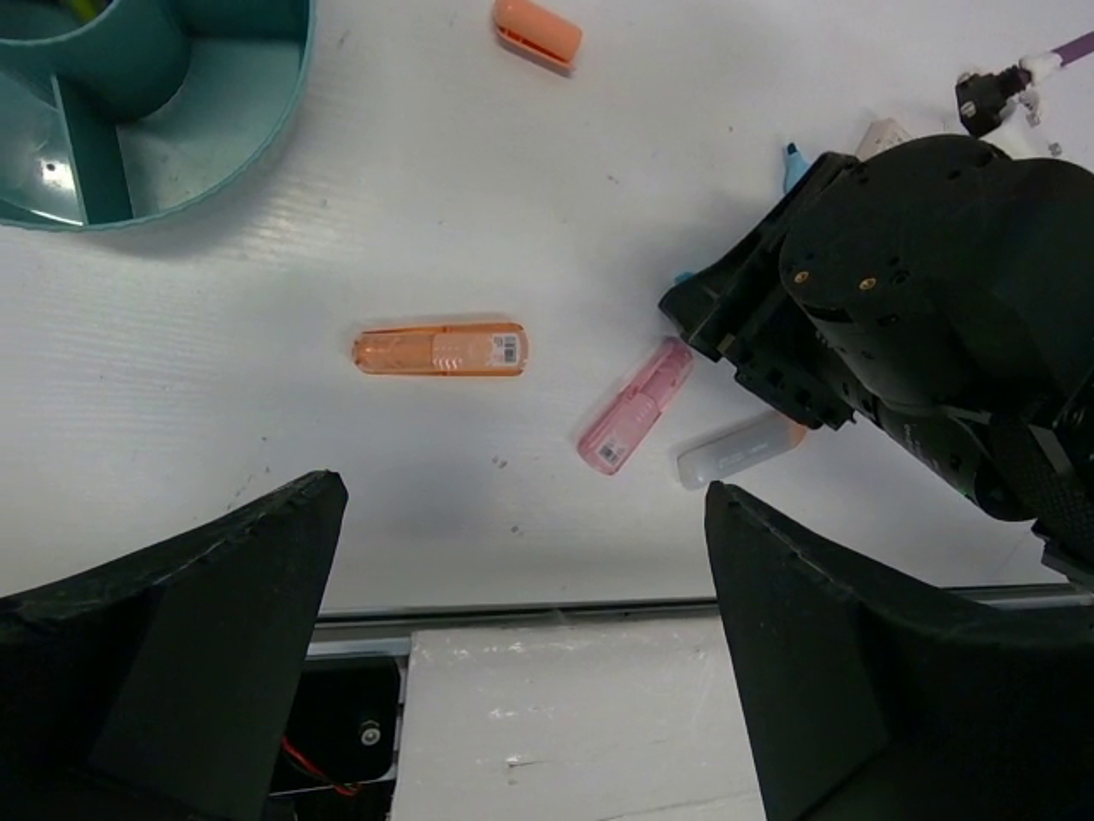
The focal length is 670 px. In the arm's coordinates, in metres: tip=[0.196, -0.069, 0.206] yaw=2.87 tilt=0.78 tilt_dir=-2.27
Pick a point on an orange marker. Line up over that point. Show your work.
Orange marker: pixel (438, 348)
Going straight down, the gripper lands at: (385, 379)
Gap right in the image ~ 0.024 m
Gap up in the image ~ 0.016 m
Image right, in the arm's axes = (cos(yaw), sin(yaw)) = (cos(2.87), sin(2.87)) = (-0.963, 0.268)
Image up, in the arm's axes = (-sin(yaw), cos(yaw)) = (-0.268, -0.963)
Move = gap right * image right + gap up * image up = 0.024 * (-0.963, 0.268) + 0.016 * (-0.268, -0.963) = (-0.027, -0.009) m
Goal = tip + move = (0.196, -0.069) + (-0.027, -0.009) = (0.169, -0.078) m
Distance to move = sqrt((-0.027)**2 + (-0.009)**2) = 0.028 m
Already lined up (within 0.02 m)? 0.028 >= 0.02, so no
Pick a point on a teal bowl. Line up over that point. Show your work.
Teal bowl: pixel (207, 139)
Going straight down, the gripper lands at: (385, 379)
Gap right in the image ~ -0.069 m
Gap up in the image ~ 0.102 m
Image right, in the arm's axes = (cos(yaw), sin(yaw)) = (cos(2.87), sin(2.87)) = (-0.963, 0.268)
Image up, in the arm's axes = (-sin(yaw), cos(yaw)) = (-0.268, -0.963)
Move = gap right * image right + gap up * image up = -0.069 * (-0.963, 0.268) + 0.102 * (-0.268, -0.963) = (0.039, -0.117) m
Goal = tip + move = (0.196, -0.069) + (0.039, -0.117) = (0.235, -0.186) m
Distance to move = sqrt(0.039**2 + (-0.117)**2) = 0.123 m
Already lined up (within 0.02 m)? 0.123 >= 0.02, so no
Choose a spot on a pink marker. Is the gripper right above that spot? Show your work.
Pink marker: pixel (631, 407)
Going straight down, the gripper lands at: (385, 379)
Gap right in the image ~ 0.131 m
Gap up in the image ~ -0.021 m
Image right, in the arm's axes = (cos(yaw), sin(yaw)) = (cos(2.87), sin(2.87)) = (-0.963, 0.268)
Image up, in the arm's axes = (-sin(yaw), cos(yaw)) = (-0.268, -0.963)
Move = gap right * image right + gap up * image up = 0.131 * (-0.963, 0.268) + (-0.021) * (-0.268, -0.963) = (-0.121, 0.055) m
Goal = tip + move = (0.196, -0.069) + (-0.121, 0.055) = (0.075, -0.014) m
Distance to move = sqrt((-0.121)**2 + 0.055**2) = 0.133 m
Lined up (within 0.02 m)? 0.133 >= 0.02, so no
